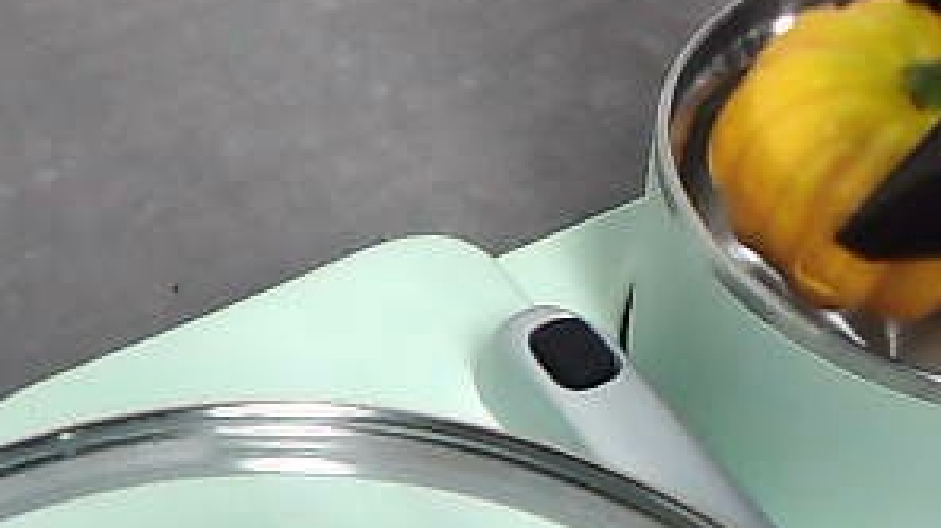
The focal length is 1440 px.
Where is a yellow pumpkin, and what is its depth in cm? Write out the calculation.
Location: (840, 97)
Edges: (819, 7), (892, 317)
Apparent span = √((892 − 819)² + (317 − 7)²) = 318 px
Physical span ≈ 8.3 cm
Depth = focal length × physical span / apparent span = 1440 × 8.3 / 318 = 37.6 cm
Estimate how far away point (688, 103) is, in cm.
37.4
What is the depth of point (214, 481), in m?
0.186
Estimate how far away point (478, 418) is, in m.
0.374
